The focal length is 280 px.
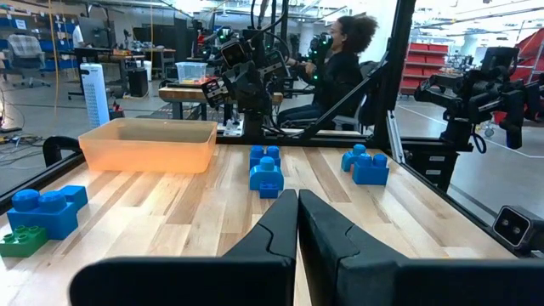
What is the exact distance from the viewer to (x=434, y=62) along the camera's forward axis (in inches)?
171.43

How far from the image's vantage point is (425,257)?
360 mm

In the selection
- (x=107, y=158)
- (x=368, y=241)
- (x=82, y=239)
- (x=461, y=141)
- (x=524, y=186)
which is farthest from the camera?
(x=524, y=186)

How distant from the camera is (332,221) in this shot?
77 millimetres

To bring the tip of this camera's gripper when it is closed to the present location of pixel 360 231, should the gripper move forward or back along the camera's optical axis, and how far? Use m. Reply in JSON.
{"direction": "back", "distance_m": 0.039}

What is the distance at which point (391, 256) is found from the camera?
57 millimetres

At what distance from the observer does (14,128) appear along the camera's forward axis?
129.40 inches

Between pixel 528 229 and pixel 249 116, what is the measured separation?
59.7 cm

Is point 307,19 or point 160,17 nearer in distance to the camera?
point 307,19

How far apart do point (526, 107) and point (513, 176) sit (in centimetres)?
281.8

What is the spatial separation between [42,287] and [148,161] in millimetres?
295

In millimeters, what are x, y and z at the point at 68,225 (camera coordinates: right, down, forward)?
(-271, 93, 360)

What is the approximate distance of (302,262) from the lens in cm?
33.8

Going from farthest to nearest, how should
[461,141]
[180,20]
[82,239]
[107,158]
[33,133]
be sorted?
[180,20] > [33,133] > [461,141] > [107,158] > [82,239]

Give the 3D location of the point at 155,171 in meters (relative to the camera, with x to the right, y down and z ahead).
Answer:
(-0.242, 0.032, 0.560)

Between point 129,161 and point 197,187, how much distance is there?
15.9 cm

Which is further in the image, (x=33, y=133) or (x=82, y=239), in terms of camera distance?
(x=33, y=133)

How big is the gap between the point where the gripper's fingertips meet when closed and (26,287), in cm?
33.8

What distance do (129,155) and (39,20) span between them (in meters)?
5.378

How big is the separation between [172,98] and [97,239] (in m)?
1.467

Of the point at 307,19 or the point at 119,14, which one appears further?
the point at 119,14

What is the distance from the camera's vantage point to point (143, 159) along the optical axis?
21.50 inches

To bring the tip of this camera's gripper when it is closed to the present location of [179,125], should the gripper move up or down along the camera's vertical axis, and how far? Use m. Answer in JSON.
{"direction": "up", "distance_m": 0.098}

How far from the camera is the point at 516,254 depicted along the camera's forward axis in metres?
0.370

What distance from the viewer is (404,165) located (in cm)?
67.2

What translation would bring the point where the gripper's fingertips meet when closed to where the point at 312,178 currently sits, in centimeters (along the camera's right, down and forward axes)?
(7.0, 2.8, 46.6)

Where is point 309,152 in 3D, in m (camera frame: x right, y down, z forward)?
(0.094, -0.008, 0.718)
